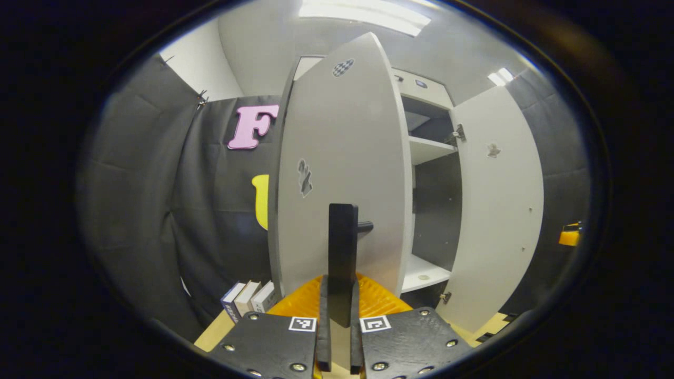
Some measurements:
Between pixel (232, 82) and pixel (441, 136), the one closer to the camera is pixel (441, 136).
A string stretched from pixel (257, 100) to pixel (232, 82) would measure 770 millimetres.
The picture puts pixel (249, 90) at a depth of 964 millimetres.
